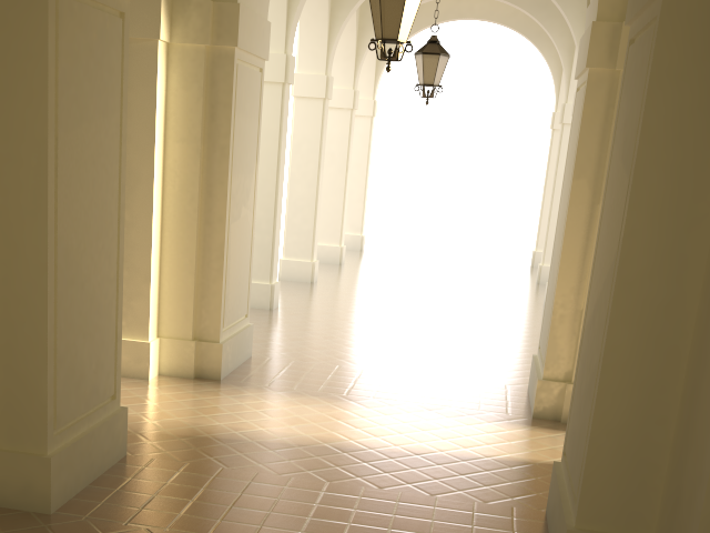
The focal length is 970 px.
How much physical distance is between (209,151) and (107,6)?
364 cm

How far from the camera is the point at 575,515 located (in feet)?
20.2

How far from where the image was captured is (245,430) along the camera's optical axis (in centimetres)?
909

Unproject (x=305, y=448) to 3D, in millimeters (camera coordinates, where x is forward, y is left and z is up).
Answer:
(8688, 442, -1635)

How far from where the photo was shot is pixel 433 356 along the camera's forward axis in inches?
529

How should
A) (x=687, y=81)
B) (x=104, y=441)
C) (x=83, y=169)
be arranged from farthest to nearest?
(x=104, y=441) → (x=83, y=169) → (x=687, y=81)

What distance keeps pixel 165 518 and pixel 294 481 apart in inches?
53.6

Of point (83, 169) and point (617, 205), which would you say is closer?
point (617, 205)

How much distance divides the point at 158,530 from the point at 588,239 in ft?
19.0

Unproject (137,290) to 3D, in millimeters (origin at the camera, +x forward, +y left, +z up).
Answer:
(10654, 2391, -257)

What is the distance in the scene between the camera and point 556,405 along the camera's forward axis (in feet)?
34.5

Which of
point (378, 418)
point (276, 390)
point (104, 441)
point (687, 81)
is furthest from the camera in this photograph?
point (276, 390)

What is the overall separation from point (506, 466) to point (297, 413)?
7.54 feet

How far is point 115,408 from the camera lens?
7847 mm

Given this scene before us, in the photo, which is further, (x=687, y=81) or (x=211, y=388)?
(x=211, y=388)

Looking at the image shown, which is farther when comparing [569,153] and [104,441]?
[569,153]

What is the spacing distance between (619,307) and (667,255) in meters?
0.39

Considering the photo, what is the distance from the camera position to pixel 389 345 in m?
14.0

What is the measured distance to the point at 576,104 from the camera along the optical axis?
11.2 metres

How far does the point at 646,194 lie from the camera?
587 cm

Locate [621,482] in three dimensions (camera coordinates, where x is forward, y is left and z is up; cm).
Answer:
(605, -167, -134)

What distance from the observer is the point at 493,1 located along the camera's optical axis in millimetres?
26551

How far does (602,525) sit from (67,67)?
456cm
